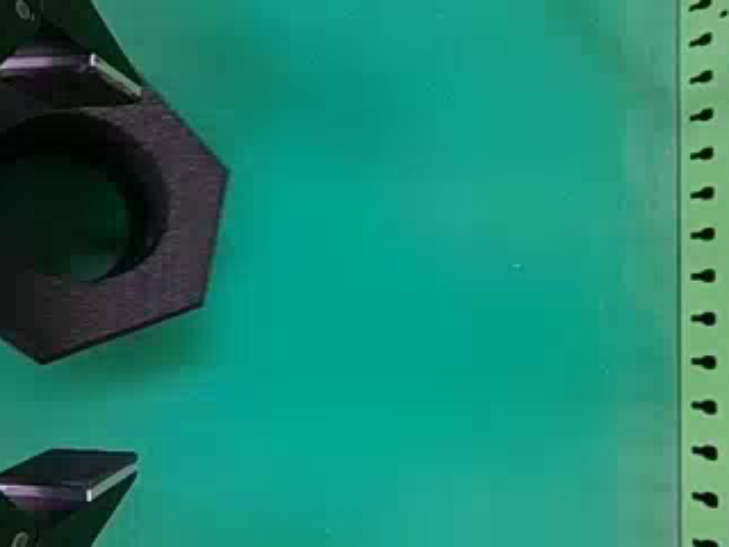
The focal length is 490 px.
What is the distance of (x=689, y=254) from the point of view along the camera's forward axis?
581mm

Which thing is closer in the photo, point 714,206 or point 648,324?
point 648,324

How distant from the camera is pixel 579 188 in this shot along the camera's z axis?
0.46 m

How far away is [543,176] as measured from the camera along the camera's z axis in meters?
0.44

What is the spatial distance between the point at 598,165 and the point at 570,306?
149 millimetres

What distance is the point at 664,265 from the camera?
56.2 centimetres

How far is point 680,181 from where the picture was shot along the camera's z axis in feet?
1.96

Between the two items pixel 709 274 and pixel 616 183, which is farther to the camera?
pixel 709 274

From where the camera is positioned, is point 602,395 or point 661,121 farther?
point 661,121

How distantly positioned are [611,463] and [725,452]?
164mm

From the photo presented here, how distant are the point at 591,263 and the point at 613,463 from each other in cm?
19.8

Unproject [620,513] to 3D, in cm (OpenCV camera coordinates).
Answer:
(25.3, 23.7, 47.4)

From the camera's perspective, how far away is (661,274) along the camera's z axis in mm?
554

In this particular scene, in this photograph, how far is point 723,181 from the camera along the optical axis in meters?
0.56

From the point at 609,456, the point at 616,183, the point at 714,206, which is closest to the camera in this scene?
the point at 609,456

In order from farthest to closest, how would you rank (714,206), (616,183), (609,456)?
(714,206) → (616,183) → (609,456)

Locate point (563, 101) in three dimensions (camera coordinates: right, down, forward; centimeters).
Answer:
(18.7, -16.1, 45.7)

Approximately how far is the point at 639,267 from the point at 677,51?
31.7 centimetres

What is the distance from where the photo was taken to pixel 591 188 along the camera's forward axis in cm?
47.2

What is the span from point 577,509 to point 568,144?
0.33m

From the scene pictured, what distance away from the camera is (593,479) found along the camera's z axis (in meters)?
0.45

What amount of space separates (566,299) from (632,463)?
20.0cm

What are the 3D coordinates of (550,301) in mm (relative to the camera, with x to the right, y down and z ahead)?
(163, 25, 429)
